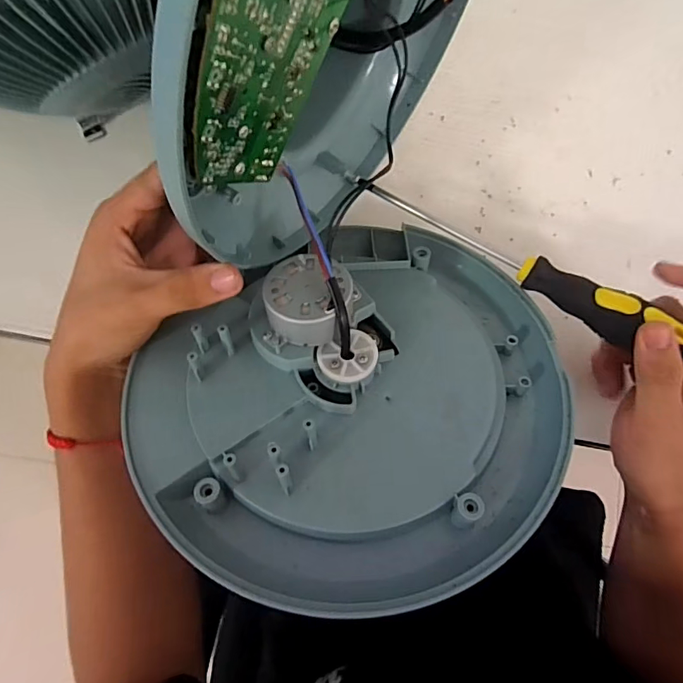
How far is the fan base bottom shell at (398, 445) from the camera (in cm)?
24.9
